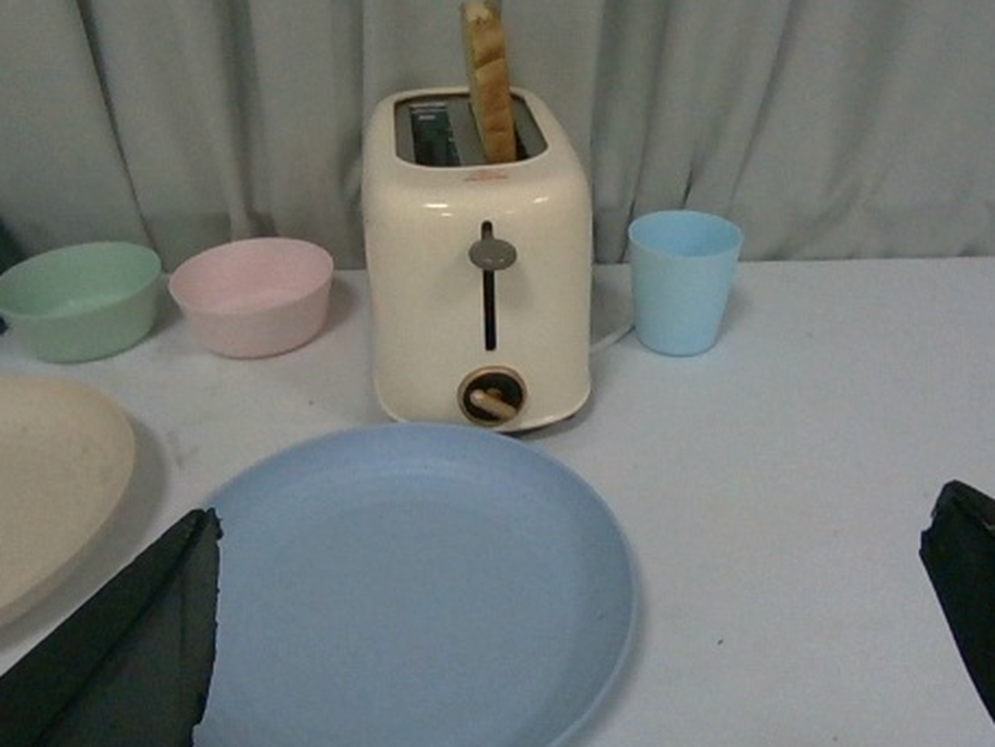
For a two-finger grasp, how wide is the blue cup? Answer in meters. Digits only. -> 0.066
From the image, estimate how long the blue cup really is. Answer in meters. Digits only. -> 0.105
